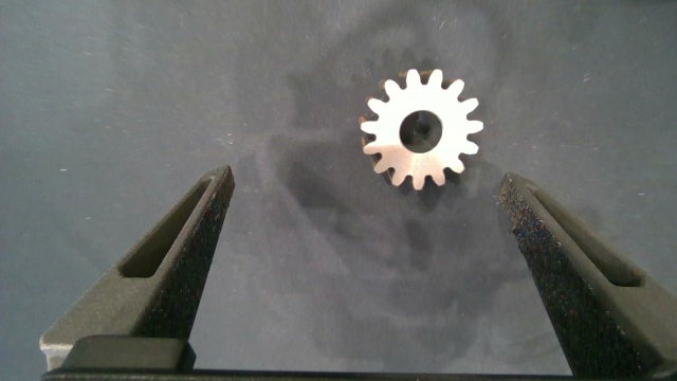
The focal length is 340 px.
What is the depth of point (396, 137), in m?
0.12
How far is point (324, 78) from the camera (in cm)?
13.8
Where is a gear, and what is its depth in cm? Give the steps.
Pixel: (419, 162)
Edges: (390, 80), (447, 168)
Size in the image = sqrt((447 - 390)**2 + (168 - 80)**2) = 105 px
Real size ~ 3.7 cm
Distance from the camera = focal length * real size / size in the image = 340 * 3.7 / 105 = 12.0 cm
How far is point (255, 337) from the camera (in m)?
0.18
